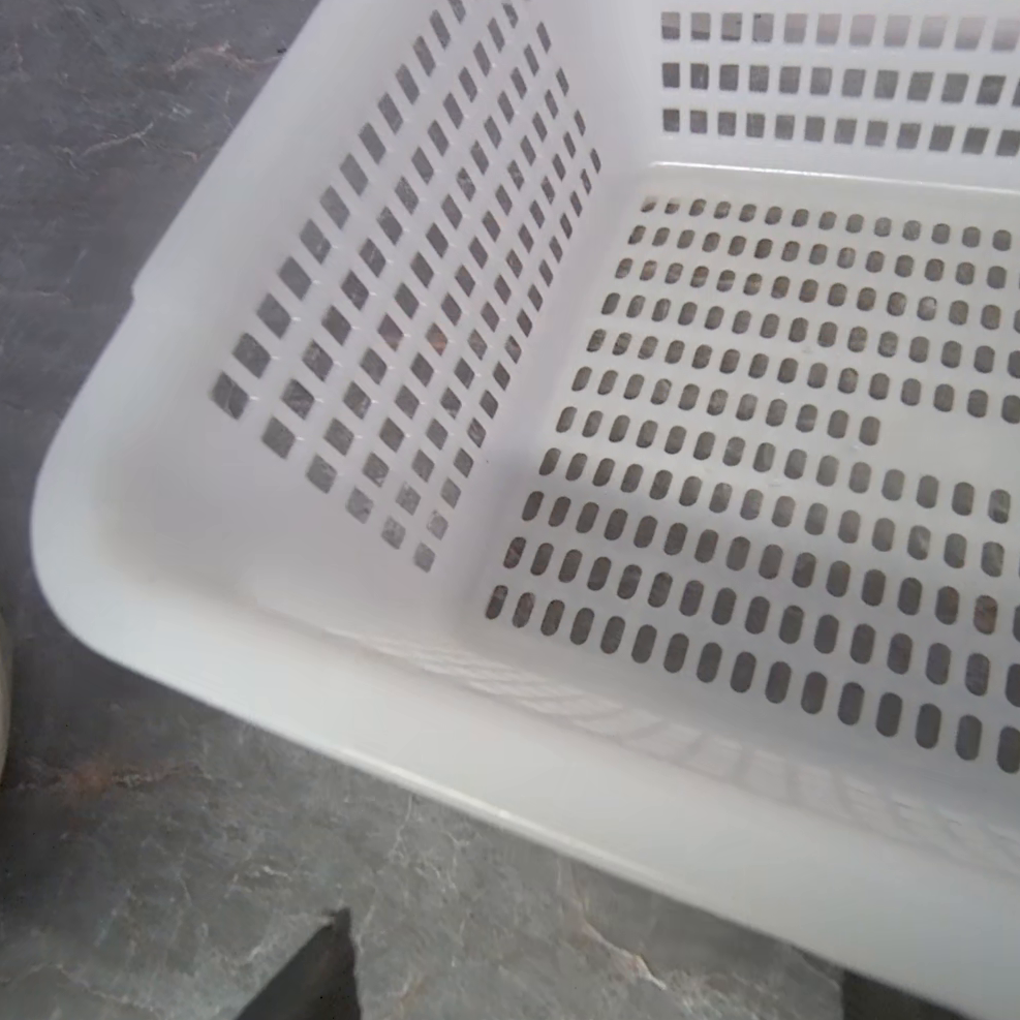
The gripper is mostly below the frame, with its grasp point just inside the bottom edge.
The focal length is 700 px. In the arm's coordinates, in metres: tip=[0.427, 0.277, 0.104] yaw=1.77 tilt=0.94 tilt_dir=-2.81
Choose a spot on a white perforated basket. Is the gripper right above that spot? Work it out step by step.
White perforated basket: at (837, 428)
Where the gripper would land: (655, 949)
Offset right in the picture ~ 0.062 m
Offset up in the picture ~ 0.132 m
Picture right, in the arm's axes = (cos(yaw), sin(yaw)) = (cos(1.77), sin(1.77)) = (-0.198, 0.980)
Picture up, in the arm's axes = (-sin(yaw), cos(yaw)) = (-0.980, -0.198)
Move = offset right * picture right + offset up * picture up = 0.062 * (-0.198, 0.980) + 0.132 * (-0.980, -0.198) = (-0.142, 0.035) m
Goal = tip + move = (0.427, 0.277) + (-0.142, 0.035) = (0.285, 0.312) m
Distance to move = sqrt((-0.142)**2 + 0.035**2) = 0.146 m
Lined up (within 0.02 m)? 0.146 >= 0.02, so no
